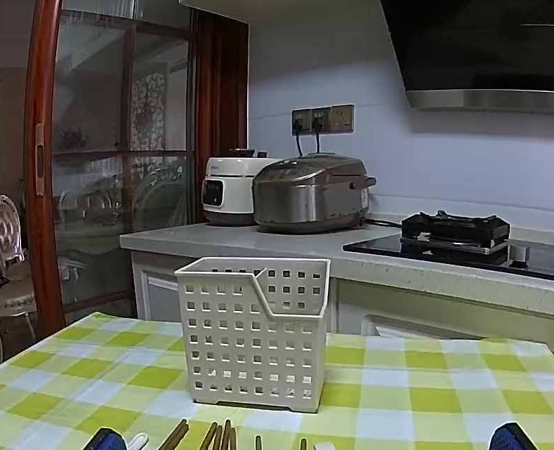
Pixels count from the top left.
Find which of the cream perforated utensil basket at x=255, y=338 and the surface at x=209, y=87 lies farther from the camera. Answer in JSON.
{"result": "surface at x=209, y=87"}
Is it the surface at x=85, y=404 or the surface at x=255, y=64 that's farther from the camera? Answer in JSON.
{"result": "surface at x=255, y=64"}
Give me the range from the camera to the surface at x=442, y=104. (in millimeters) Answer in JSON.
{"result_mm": 1136}
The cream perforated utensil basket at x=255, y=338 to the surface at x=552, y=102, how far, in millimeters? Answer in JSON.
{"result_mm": 985}
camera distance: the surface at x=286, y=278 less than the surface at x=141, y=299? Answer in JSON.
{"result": true}
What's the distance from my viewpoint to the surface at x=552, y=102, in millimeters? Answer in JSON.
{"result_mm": 923}
